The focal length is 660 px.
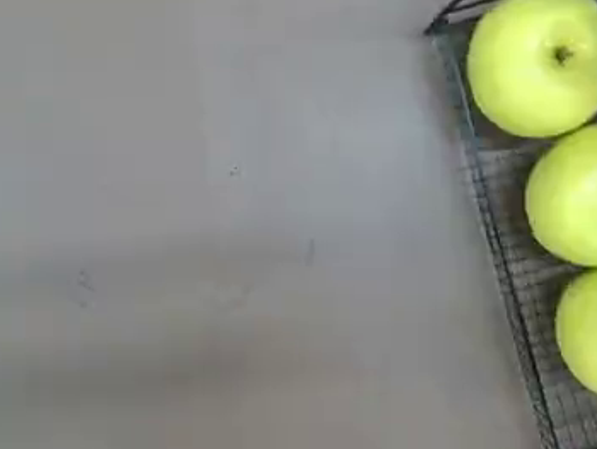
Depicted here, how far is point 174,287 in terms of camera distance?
576mm

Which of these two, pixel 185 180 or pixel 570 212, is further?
pixel 185 180

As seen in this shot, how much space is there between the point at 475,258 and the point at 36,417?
408mm

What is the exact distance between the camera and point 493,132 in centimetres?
56.0

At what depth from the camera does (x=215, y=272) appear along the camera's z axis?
574mm

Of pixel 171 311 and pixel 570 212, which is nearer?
pixel 570 212

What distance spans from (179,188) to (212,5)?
0.514ft

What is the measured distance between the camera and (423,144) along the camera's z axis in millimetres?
564

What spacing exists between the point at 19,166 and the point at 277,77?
233mm

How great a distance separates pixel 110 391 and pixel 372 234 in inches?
10.51

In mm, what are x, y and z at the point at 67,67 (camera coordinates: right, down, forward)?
(-195, -133, 569)

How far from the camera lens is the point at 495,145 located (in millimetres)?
561

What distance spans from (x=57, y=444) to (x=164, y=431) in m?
0.095

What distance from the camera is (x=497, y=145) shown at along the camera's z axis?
561 millimetres

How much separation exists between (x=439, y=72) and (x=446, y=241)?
14.5 centimetres

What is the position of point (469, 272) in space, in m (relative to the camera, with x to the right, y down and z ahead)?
(0.149, 0.042, 0.568)

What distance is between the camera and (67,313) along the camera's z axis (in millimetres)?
579

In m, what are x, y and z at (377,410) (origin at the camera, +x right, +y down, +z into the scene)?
(0.070, 0.164, 0.576)

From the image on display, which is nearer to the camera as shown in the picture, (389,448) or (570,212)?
(570,212)

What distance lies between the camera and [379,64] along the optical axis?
22.14 inches

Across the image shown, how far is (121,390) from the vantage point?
581mm
